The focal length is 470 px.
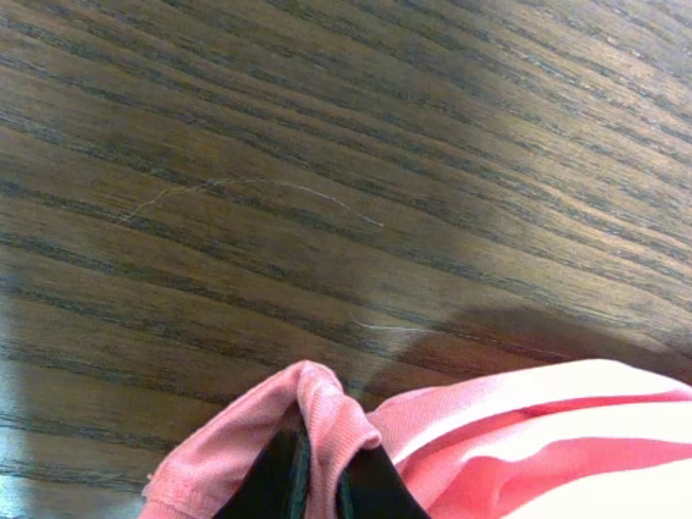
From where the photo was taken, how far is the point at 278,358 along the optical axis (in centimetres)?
9.5

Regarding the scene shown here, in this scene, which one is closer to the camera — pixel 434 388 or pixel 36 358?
pixel 36 358

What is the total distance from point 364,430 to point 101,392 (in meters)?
0.050

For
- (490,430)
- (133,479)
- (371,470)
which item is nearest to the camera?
(371,470)

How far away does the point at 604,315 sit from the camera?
120 millimetres

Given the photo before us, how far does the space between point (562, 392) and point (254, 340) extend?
0.075 metres

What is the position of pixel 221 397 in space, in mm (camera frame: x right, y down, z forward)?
(-25, 28, 93)

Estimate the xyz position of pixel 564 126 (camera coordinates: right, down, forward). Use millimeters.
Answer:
(49, -30, 107)

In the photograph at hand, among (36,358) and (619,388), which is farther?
(619,388)

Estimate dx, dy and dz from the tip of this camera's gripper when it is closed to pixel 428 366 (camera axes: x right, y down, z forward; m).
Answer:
(0.025, -0.010, 0.012)

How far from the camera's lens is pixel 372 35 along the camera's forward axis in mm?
91

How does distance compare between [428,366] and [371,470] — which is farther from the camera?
[428,366]

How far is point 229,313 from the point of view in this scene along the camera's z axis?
9.1 cm

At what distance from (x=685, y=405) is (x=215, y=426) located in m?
0.122

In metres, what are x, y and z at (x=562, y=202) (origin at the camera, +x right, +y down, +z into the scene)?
(0.050, -0.013, 0.110)

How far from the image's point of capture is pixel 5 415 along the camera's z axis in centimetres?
8.1

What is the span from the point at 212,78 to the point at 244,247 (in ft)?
0.103

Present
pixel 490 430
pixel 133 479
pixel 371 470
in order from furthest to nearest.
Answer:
pixel 490 430 > pixel 133 479 > pixel 371 470

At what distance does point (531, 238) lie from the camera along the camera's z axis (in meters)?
0.109

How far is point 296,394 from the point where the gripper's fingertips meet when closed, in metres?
0.008

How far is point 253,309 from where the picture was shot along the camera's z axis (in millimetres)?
92

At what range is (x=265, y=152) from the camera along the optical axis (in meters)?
0.088

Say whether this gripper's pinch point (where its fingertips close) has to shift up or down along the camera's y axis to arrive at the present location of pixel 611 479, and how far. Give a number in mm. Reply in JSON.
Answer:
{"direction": "down", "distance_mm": 24}

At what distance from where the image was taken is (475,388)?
10.8 centimetres

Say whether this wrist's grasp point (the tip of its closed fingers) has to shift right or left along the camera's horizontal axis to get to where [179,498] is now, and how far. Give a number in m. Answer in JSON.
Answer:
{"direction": "left", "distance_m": 0.026}
